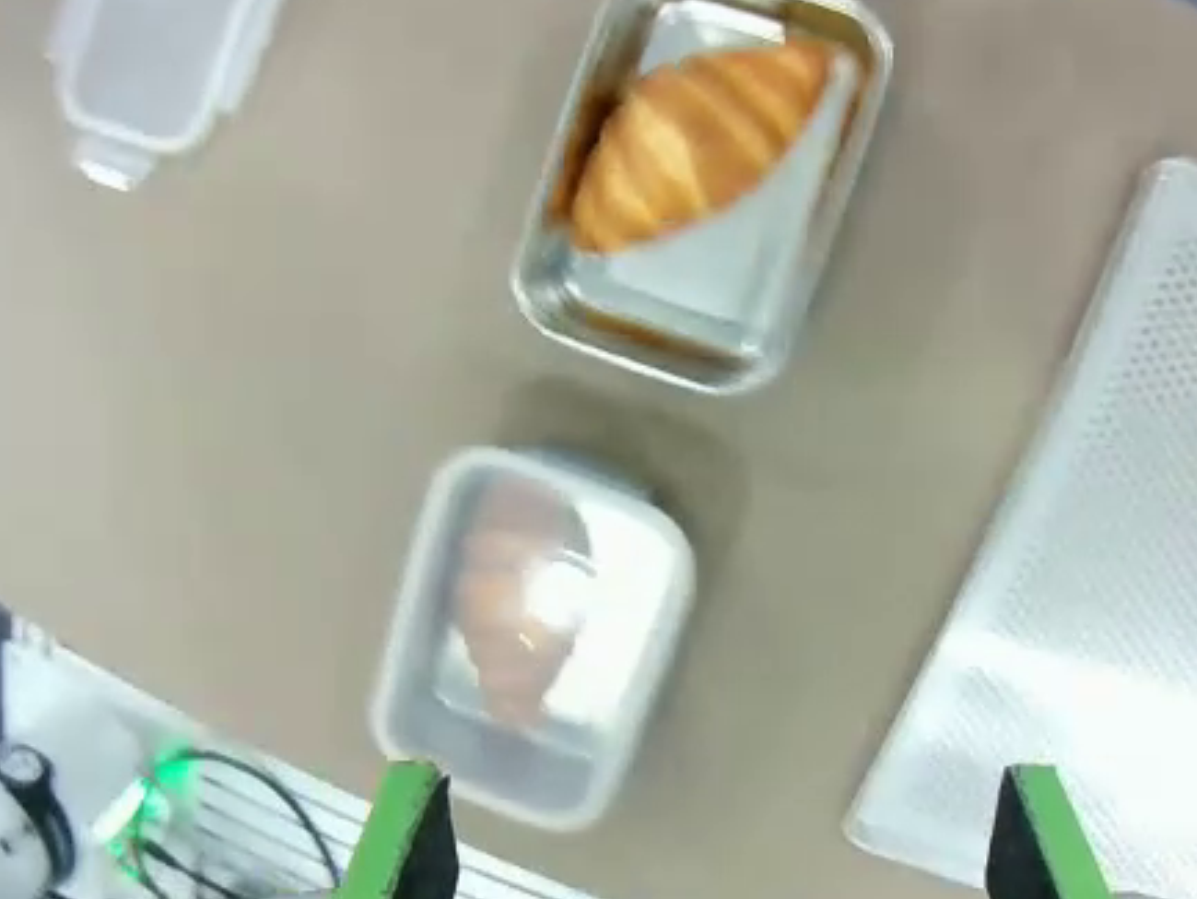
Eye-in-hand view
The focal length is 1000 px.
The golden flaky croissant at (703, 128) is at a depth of 0.420 m.
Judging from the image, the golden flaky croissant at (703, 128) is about 0.123 m long.
